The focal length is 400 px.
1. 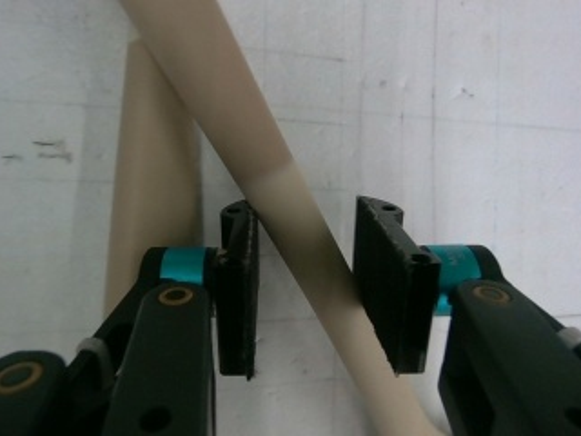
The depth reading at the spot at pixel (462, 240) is 0.136 metres.
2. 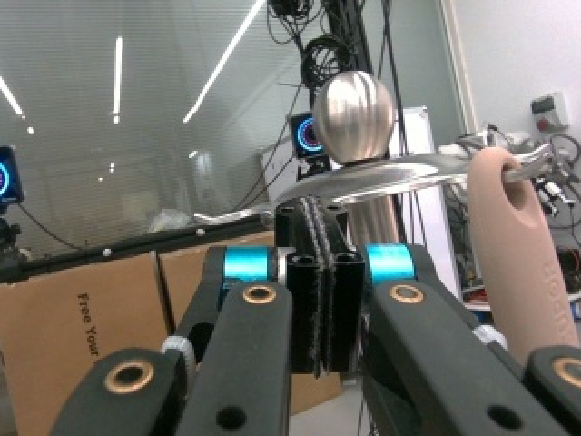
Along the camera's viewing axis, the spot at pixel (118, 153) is 2.518 metres out.
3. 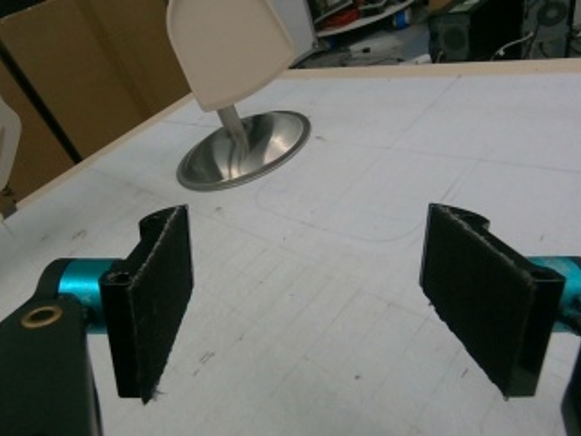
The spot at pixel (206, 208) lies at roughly 0.341 metres from the camera.
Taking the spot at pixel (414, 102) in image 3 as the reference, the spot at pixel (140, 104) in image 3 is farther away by 1.570 metres.
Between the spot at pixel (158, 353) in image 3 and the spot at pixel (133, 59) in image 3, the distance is 2.082 metres.
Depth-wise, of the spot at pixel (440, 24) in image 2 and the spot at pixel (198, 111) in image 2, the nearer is the spot at pixel (198, 111) in image 2.
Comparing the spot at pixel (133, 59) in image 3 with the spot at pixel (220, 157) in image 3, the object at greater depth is the spot at pixel (133, 59) in image 3.
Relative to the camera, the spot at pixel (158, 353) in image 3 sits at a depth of 0.079 metres.
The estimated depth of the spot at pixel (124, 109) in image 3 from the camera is 1.899 metres.
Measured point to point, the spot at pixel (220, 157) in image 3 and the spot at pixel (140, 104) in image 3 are 1.769 metres apart.
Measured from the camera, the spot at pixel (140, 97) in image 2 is 2.575 metres away.
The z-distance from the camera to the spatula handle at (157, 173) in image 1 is 0.089 metres.
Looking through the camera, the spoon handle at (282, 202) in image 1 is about 0.086 metres away.
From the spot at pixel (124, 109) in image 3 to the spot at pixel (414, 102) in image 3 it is 1.842 metres.
